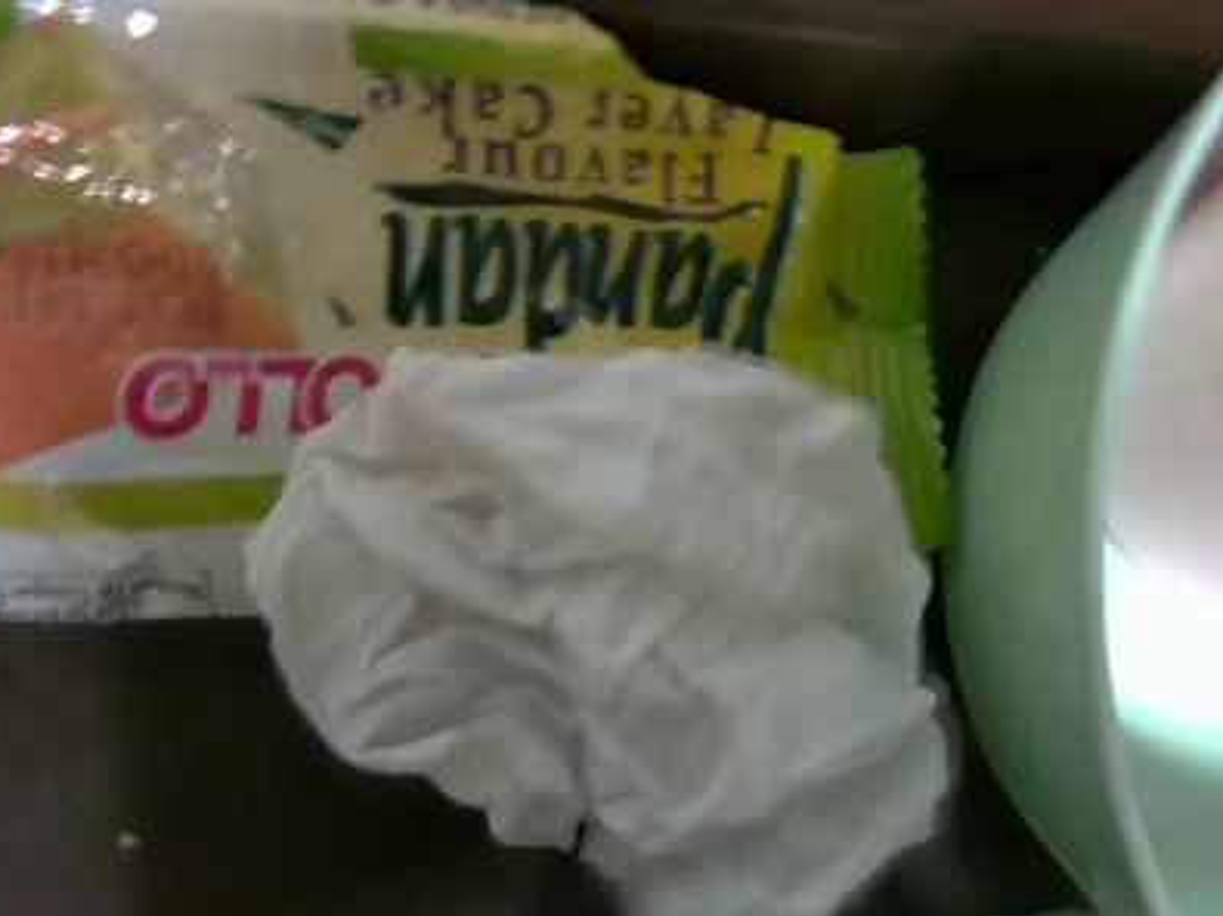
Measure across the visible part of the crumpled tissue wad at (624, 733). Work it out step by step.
Actual size ≈ 5.2 cm
Opposite edges: (322, 737), (941, 729)
Size in pixels = √((941 − 322)² + (737 − 729)²) = 619 px
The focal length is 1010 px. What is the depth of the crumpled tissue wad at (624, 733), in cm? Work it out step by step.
Depth = focal length × actual size / size in pixels = 1010 × 5.2 / 619 = 8.5 cm
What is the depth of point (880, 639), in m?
0.09
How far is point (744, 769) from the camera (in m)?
0.08
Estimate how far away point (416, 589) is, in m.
0.08
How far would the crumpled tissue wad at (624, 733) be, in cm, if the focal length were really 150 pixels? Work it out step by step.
Depth = focal length × actual size / size in pixels = 150 × 5.2 / 619 = 1.3 cm
